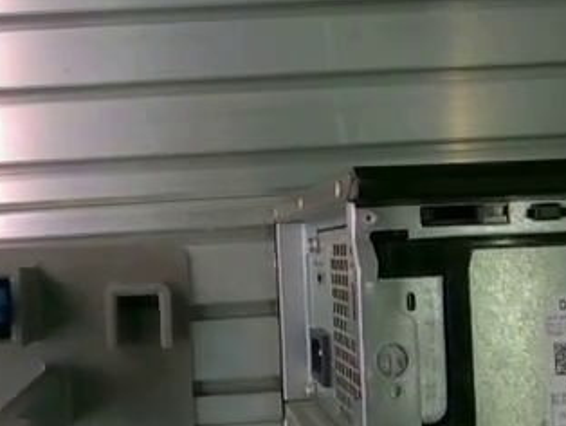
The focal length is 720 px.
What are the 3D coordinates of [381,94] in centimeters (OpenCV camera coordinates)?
(5.1, -6.3, 39.3)

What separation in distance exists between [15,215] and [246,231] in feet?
0.399

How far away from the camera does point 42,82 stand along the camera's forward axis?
0.365 m

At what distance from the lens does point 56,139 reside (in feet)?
1.197

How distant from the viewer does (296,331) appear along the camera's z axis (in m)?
0.366

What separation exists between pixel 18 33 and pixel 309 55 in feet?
0.508

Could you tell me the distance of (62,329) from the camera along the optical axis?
1.162ft

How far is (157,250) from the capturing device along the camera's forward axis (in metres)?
0.366

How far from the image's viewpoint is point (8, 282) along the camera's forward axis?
31.9cm

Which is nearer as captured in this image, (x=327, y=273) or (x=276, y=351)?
(x=327, y=273)

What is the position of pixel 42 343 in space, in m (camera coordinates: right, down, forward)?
(-0.123, 0.067, 0.352)

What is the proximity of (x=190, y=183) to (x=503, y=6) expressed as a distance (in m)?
0.196

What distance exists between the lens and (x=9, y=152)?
14.21 inches

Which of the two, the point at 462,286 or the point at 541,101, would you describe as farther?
the point at 541,101

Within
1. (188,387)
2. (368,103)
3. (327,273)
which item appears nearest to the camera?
(327,273)

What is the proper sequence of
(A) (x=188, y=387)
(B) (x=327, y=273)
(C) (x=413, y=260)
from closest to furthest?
(C) (x=413, y=260) → (B) (x=327, y=273) → (A) (x=188, y=387)

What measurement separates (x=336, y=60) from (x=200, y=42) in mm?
73

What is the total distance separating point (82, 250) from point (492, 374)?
0.215 m

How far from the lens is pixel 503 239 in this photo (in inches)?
8.87

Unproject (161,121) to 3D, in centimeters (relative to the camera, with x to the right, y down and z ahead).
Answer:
(-6.5, -4.8, 37.4)

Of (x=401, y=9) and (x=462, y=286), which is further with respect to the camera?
(x=401, y=9)

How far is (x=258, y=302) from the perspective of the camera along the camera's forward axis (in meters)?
0.377
